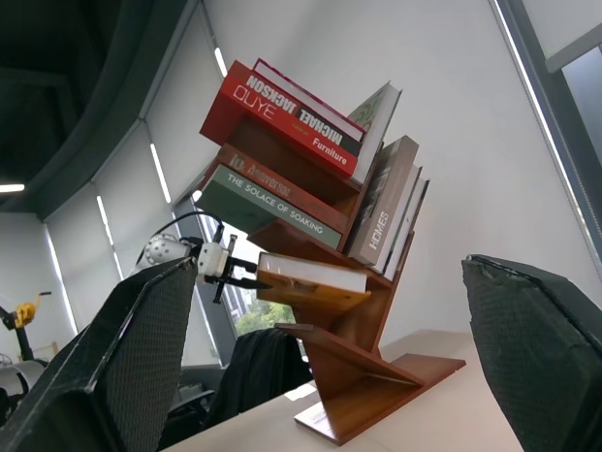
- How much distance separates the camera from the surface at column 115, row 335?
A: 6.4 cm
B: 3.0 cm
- A: 6.4 cm
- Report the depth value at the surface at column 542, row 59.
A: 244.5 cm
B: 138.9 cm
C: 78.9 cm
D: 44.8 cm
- C: 78.9 cm
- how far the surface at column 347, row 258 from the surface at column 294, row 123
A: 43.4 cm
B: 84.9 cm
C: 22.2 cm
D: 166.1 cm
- C: 22.2 cm
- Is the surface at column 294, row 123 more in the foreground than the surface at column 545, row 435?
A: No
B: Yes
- A: No
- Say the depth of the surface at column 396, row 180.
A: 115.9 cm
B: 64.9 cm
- B: 64.9 cm
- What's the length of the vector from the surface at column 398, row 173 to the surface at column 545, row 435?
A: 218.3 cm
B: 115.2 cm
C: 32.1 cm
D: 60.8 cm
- D: 60.8 cm
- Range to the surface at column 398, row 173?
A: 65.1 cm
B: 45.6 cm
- A: 65.1 cm
